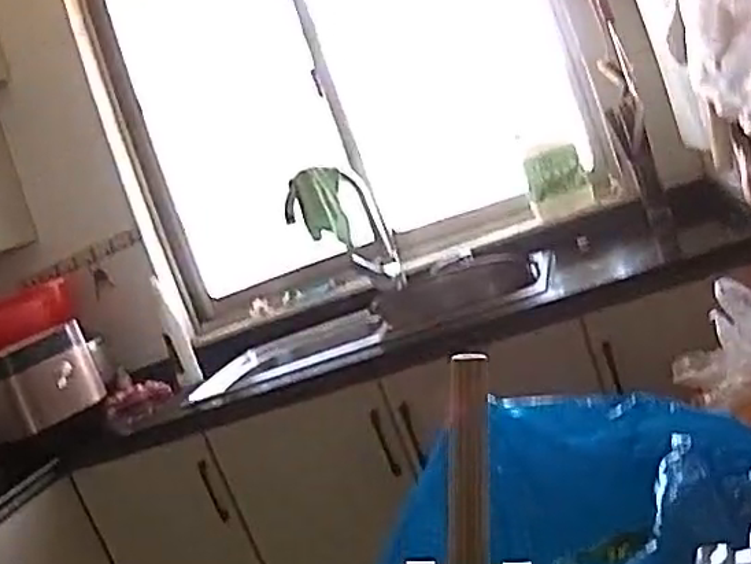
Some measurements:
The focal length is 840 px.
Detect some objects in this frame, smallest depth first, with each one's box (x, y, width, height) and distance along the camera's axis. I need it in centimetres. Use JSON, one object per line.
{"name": "stainless steel sink", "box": [374, 251, 178, 82], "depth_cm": 156.1}
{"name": "stainless steel sink", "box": [186, 310, 199, 93], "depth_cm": 173.8}

